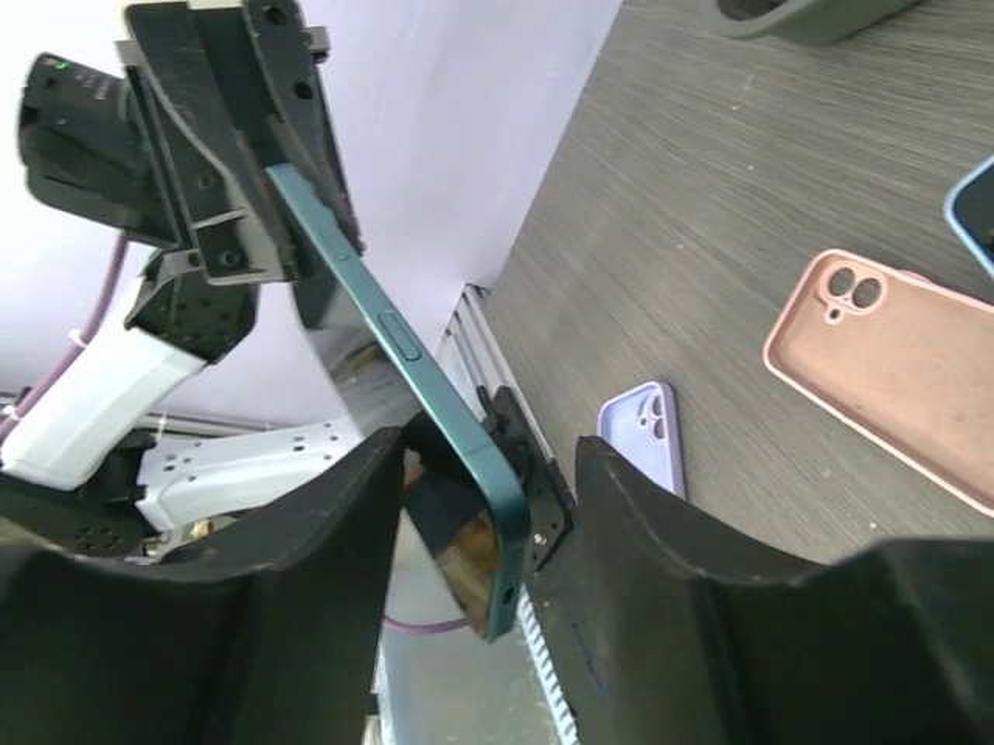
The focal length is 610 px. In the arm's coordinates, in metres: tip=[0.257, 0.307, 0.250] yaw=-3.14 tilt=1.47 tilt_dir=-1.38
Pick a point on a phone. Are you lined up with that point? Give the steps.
Phone: pixel (390, 332)
Spot straight below the gripper: (487, 445)
Gap right in the picture ≈ 0.013 m (measured in the arm's xy plane; from this camera angle, the point appears left of the landing spot)
Gap up in the picture ≈ 0.016 m
Picture right, in the arm's axes = (cos(yaw), sin(yaw)) = (cos(-3.14), sin(-3.14)) = (-1.000, -0.002)
Picture up, in the arm's axes = (-sin(yaw), cos(yaw)) = (0.002, -1.000)
Move = gap right * picture right + gap up * picture up = 0.013 * (-1.000, -0.002) + 0.016 * (0.002, -1.000) = (-0.013, -0.016) m
Target = tip + move = (0.257, 0.307) + (-0.013, -0.016) = (0.244, 0.291) m
Length of the move = sqrt((-0.013)^2 + (-0.016)^2) = 0.021 m
Lined up (within 0.02 m)? 0.021 >= 0.02, so no
